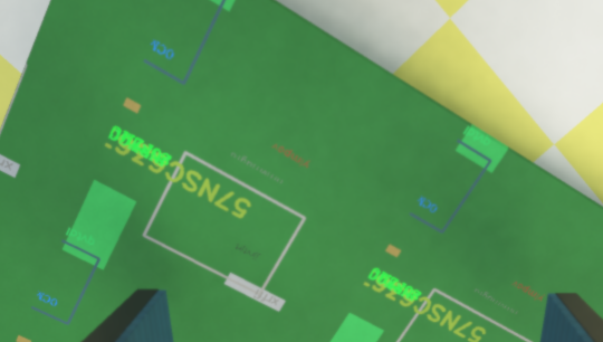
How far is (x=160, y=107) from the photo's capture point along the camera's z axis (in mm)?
123

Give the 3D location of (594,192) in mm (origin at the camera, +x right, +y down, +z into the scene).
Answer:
(100, 7, 140)

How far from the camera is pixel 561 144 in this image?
13.8cm

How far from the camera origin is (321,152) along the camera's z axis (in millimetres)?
121

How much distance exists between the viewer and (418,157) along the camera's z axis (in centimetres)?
11.9

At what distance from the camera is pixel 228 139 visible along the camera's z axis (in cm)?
12.3

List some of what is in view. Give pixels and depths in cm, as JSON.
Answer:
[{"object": "box", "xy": [299, 235], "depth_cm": 12.7}]

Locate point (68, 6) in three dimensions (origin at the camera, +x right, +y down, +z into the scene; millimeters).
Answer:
(-56, -40, 120)

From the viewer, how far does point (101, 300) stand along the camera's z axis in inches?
5.39

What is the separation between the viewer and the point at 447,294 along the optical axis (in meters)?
0.126

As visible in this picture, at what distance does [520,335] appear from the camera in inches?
4.97
